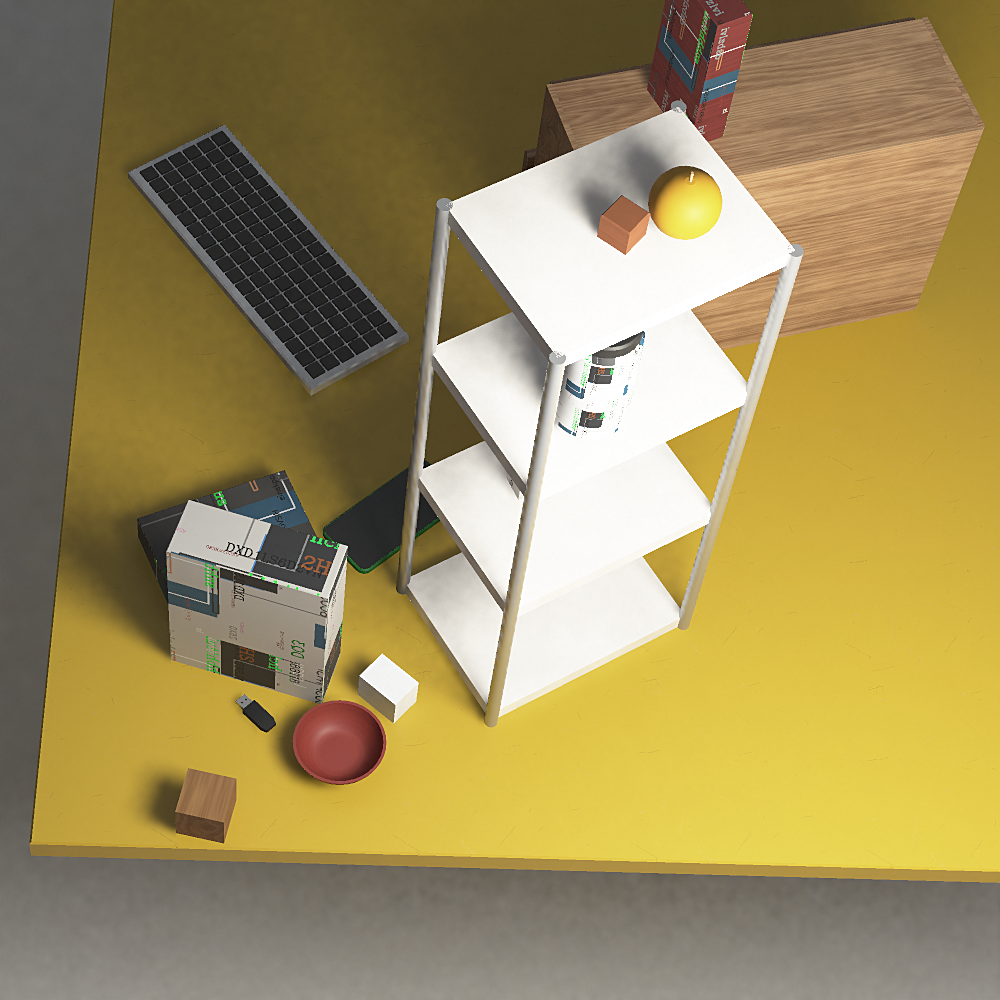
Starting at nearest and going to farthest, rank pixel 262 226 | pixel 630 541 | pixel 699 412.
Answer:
pixel 699 412, pixel 630 541, pixel 262 226

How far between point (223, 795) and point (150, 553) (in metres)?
0.291

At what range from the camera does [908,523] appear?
2.669m

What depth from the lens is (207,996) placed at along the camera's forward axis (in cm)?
320.5

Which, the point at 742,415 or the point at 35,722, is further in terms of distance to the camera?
the point at 35,722

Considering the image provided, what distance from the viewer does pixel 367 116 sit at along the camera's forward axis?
2.907 m

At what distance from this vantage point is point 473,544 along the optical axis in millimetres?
2350

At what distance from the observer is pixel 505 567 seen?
2340 mm

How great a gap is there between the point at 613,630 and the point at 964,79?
91.1cm

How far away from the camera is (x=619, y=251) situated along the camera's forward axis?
6.698 feet

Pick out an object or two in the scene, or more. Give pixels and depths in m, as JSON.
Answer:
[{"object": "box", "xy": [700, 59], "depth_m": 2.426}]

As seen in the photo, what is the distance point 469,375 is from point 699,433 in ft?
1.825

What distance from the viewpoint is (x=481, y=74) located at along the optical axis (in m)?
2.958

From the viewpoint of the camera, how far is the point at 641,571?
2.587m

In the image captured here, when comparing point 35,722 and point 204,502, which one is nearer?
point 204,502

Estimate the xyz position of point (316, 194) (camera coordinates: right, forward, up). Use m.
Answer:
(-0.207, 2.838, 0.345)

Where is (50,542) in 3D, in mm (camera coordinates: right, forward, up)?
(-634, 3545, -60)

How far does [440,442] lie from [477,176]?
0.371m
